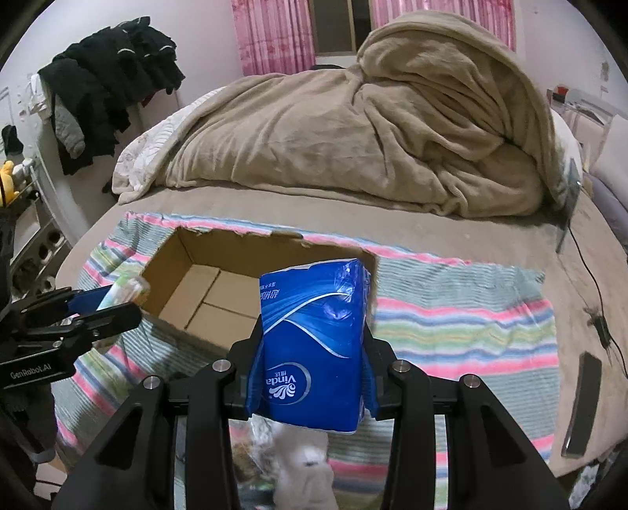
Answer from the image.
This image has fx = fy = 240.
far object the surface at (134, 381) vs the surface at (351, 289):
the surface at (134, 381)
farther from viewpoint the surface at (378, 58) vs the surface at (196, 69):
the surface at (196, 69)
real distance the surface at (219, 306) to the surface at (351, 289):
0.22 m
the surface at (196, 69) / the surface at (346, 290) distance:
2.66 m
